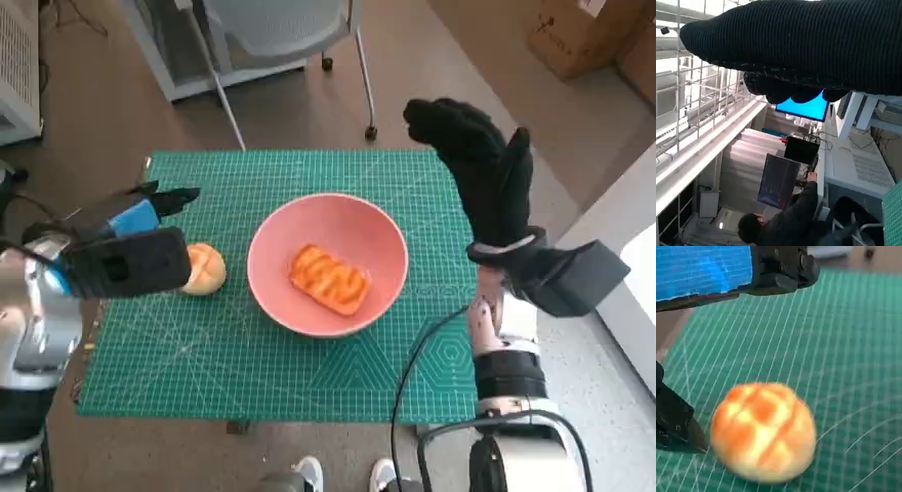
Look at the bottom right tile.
Hey, how wide's the round bun @ x=764, y=432?
A: 36mm
B: 75mm
Answer:
B
If I'm looking through this camera, how far away is the round bun @ x=764, y=432?
A: 199mm
B: 351mm
C: 112mm
D: 64mm
Answer:
A
